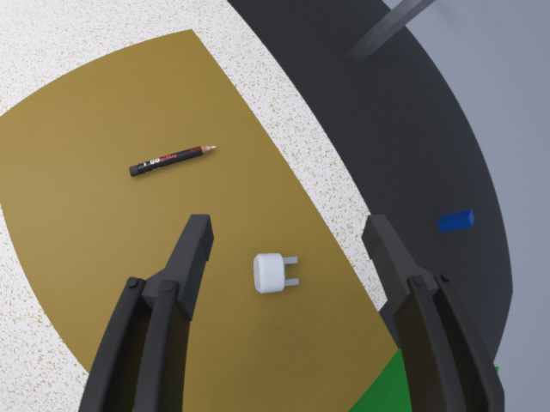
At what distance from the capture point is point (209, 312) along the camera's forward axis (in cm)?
19.6

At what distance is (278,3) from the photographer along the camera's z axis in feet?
4.558

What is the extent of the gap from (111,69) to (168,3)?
168 mm

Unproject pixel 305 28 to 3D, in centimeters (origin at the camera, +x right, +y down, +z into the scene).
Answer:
(23.3, -135.7, 142.3)

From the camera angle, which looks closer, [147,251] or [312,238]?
[147,251]

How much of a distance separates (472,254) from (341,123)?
209.0 centimetres

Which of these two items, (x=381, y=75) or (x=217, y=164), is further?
(x=381, y=75)

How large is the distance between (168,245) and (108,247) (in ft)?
0.187

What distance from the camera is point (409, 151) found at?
158.1cm

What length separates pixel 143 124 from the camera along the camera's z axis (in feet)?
0.671

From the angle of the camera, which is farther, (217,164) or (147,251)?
(217,164)

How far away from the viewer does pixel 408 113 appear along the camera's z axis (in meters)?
1.742

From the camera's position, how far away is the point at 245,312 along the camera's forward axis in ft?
0.687

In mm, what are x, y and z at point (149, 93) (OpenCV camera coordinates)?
(-139, -125, 212)

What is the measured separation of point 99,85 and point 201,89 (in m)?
0.125

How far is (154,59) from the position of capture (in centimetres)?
22.1

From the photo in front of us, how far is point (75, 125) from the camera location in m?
0.170

